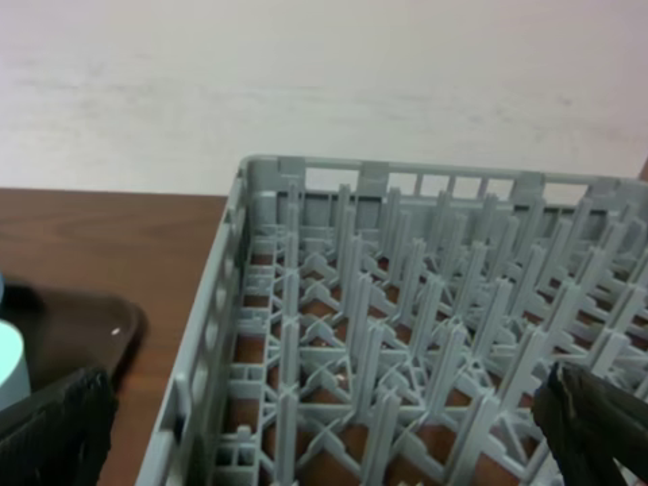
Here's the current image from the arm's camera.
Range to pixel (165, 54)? 52.3 cm.
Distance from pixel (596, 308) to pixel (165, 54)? 55.1 cm.
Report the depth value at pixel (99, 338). 36.5 cm.
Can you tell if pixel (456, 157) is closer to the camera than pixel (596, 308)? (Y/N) N.
